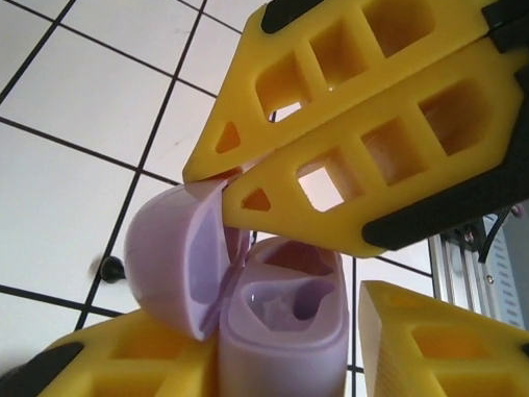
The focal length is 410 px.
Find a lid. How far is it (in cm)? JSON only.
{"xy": [184, 258], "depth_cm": 6.2}
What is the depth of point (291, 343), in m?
0.061
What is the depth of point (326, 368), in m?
0.062
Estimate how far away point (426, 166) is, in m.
0.069
